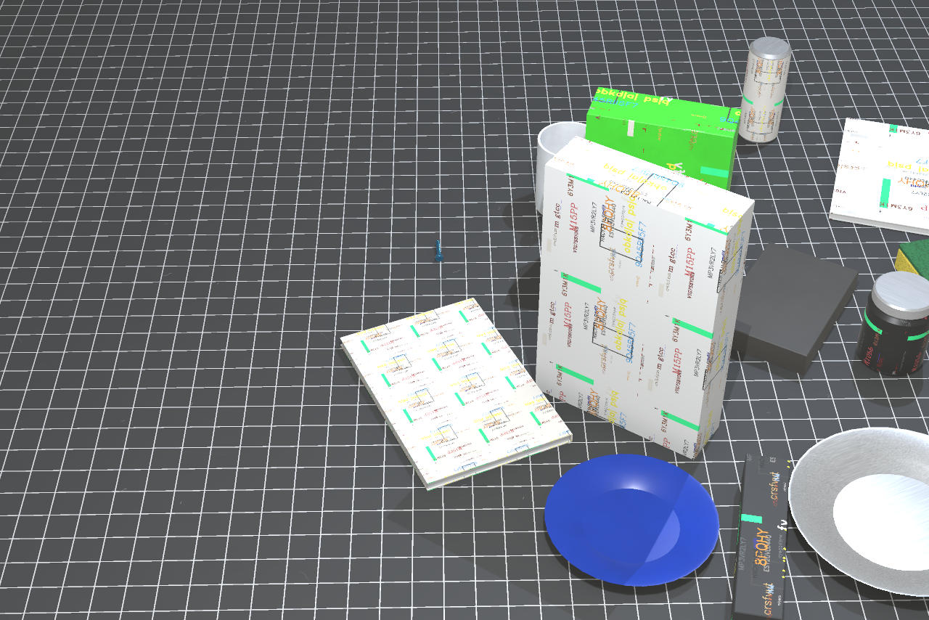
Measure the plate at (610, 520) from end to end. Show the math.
Actual size ≈ 16.8 cm
Opposite edges: (545, 520), (718, 520)
Apparent size = 718 - 545 = 173 px
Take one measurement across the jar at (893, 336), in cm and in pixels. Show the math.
Actual size ≈ 11.2 cm
Opposite edges: (885, 373), (909, 272)
Apparent size = √((909 - 885)² + (373 - 272)²) = 104 px
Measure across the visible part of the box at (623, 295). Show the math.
Actual size ≈ 19.9 cm
Opposite edges: (540, 282), (736, 313)
Apparent size = √((736 - 540)² + (313 - 282)²) = 198 px
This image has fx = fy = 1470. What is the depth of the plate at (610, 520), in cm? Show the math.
Distance = focal length · actual size / apparent size = 1470 · 16.8 / 173 = 142.8 cm
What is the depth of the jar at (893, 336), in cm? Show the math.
Distance = focal length · actual size / apparent size = 1470 · 11.2 / 104 = 158.3 cm
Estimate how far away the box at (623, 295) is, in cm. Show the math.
Distance = focal length · actual size / apparent size = 1470 · 19.9 / 198 = 147.7 cm
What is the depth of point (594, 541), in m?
1.42
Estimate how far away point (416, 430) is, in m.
1.53
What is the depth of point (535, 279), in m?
1.73
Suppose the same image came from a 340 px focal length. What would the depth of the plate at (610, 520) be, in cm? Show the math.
Distance = focal length · actual size / apparent size = 340 · 16.8 / 173 = 33.0 cm
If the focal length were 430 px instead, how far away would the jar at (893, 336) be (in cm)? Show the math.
Distance = focal length · actual size / apparent size = 430 · 11.2 / 104 = 46.3 cm
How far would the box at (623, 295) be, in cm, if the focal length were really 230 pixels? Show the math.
Distance = focal length · actual size / apparent size = 230 · 19.9 / 198 = 23.1 cm
